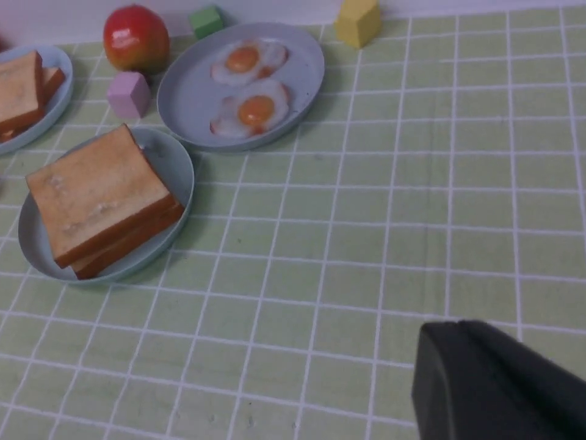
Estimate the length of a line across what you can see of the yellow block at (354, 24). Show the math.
Actual size ~ 4.9 cm
Edge pixels: (334, 24), (381, 24)
Apparent size = 381 - 334 = 47 px
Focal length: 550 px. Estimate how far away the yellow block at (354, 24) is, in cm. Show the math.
Depth = focal length * actual size / apparent size = 550 * 4.9 / 47 = 57.3 cm
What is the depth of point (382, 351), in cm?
40.5
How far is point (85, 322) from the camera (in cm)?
49.2
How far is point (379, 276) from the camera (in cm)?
44.0
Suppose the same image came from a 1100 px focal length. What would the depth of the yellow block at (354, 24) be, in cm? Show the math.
Depth = focal length * actual size / apparent size = 1100 * 4.9 / 47 = 114.7 cm
